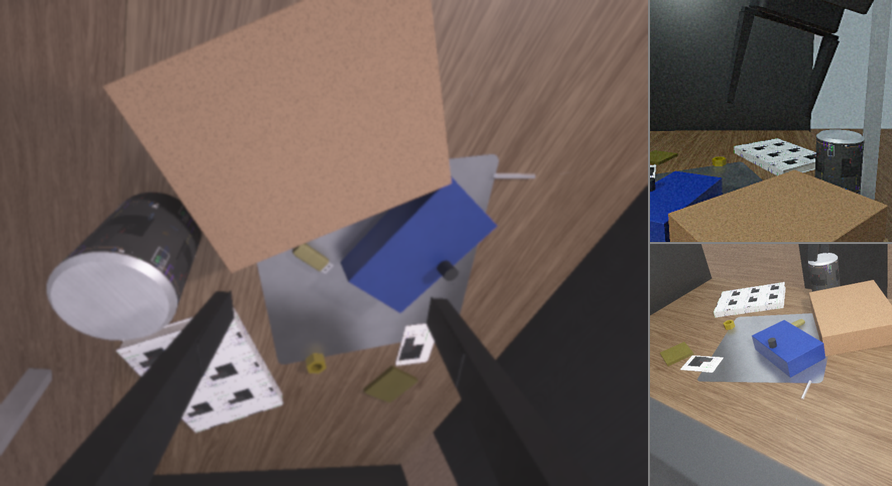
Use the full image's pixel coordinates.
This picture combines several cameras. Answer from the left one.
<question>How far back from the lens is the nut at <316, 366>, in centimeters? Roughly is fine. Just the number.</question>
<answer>42</answer>
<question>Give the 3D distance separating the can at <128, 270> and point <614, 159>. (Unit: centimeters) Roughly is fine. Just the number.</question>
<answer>50</answer>
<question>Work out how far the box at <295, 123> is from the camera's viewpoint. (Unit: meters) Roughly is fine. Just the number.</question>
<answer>0.21</answer>
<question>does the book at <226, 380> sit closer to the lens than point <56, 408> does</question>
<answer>yes</answer>
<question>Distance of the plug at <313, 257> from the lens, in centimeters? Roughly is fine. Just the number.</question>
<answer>32</answer>
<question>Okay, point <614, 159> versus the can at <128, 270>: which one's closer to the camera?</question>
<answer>can at <128, 270></answer>
